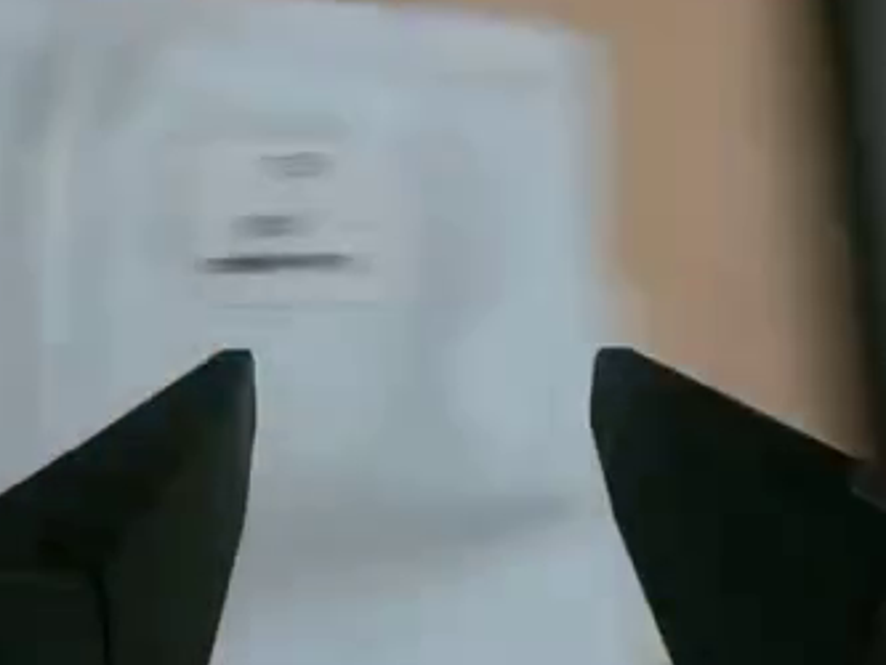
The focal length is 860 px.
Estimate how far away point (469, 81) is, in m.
0.223
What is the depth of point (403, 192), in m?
0.209
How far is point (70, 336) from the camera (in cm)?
16.8
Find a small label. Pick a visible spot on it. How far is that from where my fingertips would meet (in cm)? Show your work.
Where the fingertips would meet: pixel (424, 377), depth ≈ 10.9 cm
Small label: pixel (296, 238), depth ≈ 19.4 cm
Forward = object depth - fingertip depth = 19.4 - 10.9 = 8.5 cm
Right of the fingertips ≈ -2.0 cm
Down from the fingertips ≈ -1.7 cm
Straight-line distance = √(forward² + right² + down²) = √(8.5² + (-2.0)² + (-1.7)²) = 8.9 cm
